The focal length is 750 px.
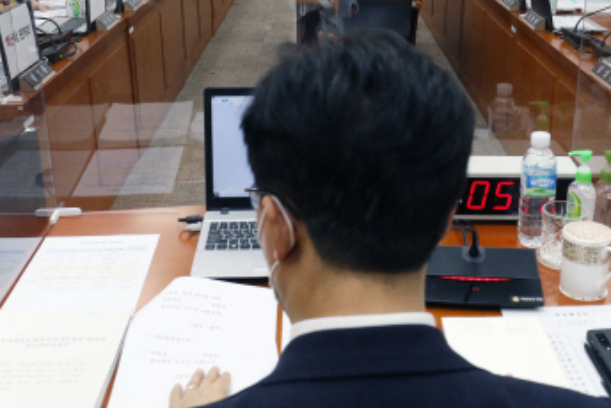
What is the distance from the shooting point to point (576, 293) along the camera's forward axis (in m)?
1.41

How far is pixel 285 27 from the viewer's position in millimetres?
3276

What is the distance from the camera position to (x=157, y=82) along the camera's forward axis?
14.4ft

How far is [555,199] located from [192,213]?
32.5 inches

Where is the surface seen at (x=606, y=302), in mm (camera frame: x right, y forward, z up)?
(564, 1400, -184)

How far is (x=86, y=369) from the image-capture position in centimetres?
122

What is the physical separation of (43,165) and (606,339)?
1.66 meters

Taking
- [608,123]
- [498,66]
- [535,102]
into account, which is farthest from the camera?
[498,66]

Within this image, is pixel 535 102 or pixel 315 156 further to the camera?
pixel 535 102

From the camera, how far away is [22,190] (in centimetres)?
191

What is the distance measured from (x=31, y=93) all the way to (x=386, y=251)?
203cm

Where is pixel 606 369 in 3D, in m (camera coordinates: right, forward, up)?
(0.48, 1.20, -0.26)

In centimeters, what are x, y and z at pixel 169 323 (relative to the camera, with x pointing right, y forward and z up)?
(-23, 135, -21)

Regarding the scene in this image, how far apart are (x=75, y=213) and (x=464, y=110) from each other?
1.35 meters

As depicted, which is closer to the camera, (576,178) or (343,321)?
(343,321)

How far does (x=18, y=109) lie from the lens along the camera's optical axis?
2233mm

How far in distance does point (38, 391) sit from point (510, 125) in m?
3.15

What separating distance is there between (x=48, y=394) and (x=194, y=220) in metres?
0.62

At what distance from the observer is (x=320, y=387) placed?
60cm

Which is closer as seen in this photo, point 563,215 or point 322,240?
point 322,240

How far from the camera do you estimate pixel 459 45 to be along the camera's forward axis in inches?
206

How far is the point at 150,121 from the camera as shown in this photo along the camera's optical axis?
3777mm

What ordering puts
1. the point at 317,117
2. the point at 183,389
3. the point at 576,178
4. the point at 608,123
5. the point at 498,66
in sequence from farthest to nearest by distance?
the point at 498,66 → the point at 608,123 → the point at 576,178 → the point at 183,389 → the point at 317,117
